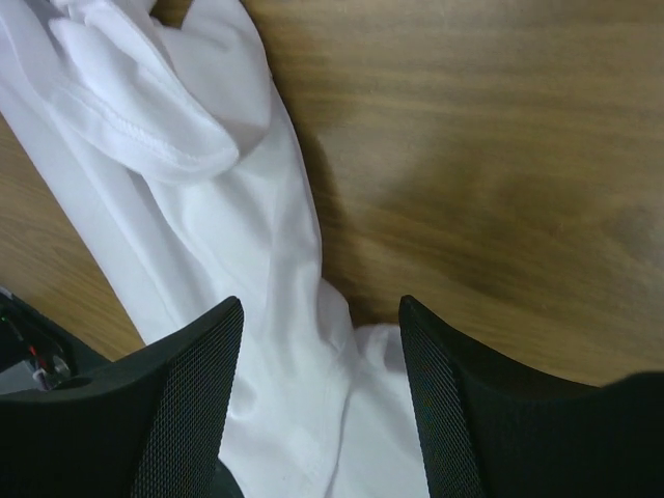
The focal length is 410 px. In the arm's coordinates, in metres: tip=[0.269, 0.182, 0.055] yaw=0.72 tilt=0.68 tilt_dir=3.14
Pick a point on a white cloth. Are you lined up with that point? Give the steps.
White cloth: pixel (153, 127)
Spot straight below the gripper: (368, 261)
Gap right in the image ≈ -0.071 m
Gap up in the image ≈ 0.058 m
Image right, in the arm's axes = (cos(yaw), sin(yaw)) = (cos(0.72), sin(0.72)) = (0.752, 0.659)
Image up, in the arm's axes = (-sin(yaw), cos(yaw)) = (-0.659, 0.752)
Move = gap right × image right + gap up × image up = -0.071 × (0.752, 0.659) + 0.058 × (-0.659, 0.752) = (-0.092, -0.003) m
Target = tip + move = (0.269, 0.182) + (-0.092, -0.003) = (0.177, 0.179) m
Distance to move = √((-0.092)² + (-0.003)²) = 0.092 m
Lined up (within 0.02 m)? 0.092 ≥ 0.02, so no
